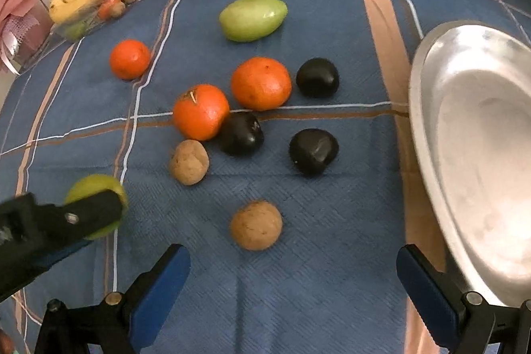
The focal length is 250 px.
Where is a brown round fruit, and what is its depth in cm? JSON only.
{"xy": [256, 226], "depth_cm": 11.4}
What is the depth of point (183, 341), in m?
0.115
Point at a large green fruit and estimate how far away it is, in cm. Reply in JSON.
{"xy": [249, 19], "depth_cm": 15.1}
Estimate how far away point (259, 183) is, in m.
0.141
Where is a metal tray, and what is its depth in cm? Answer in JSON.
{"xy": [500, 190], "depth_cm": 12.5}
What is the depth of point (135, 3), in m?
0.232
